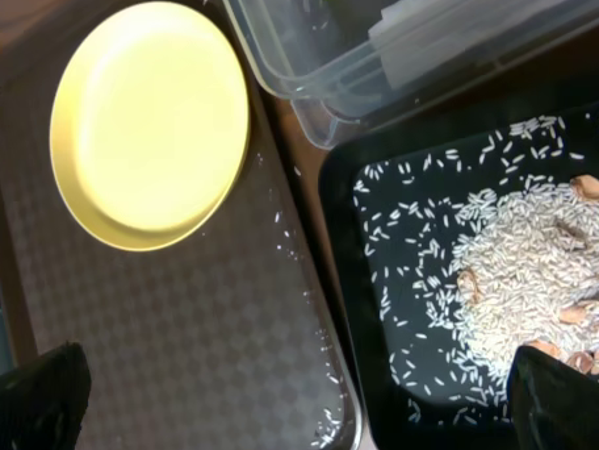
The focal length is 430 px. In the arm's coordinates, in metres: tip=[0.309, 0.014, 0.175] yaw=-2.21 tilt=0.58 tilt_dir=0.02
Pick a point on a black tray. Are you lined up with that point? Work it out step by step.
Black tray: pixel (426, 442)
Going straight down, the gripper lands at: (405, 289)
Gap right in the image: about 0.013 m
Gap up in the image: about -0.089 m
Image right, in the arm's axes = (cos(yaw), sin(yaw)) = (cos(-2.21), sin(-2.21)) = (-0.597, -0.803)
Image up, in the arm's axes = (-sin(yaw), cos(yaw)) = (0.803, -0.597)
Move = gap right * image right + gap up * image up = 0.013 * (-0.597, -0.803) + (-0.089) * (0.803, -0.597) = (-0.079, 0.043) m
New position = tip + move = (0.309, 0.014) + (-0.079, 0.043) = (0.230, 0.057) m
Distance to move = sqrt((-0.079)^2 + 0.043^2) = 0.090 m
Lined up (within 0.02 m)? 0.090 >= 0.02, so no
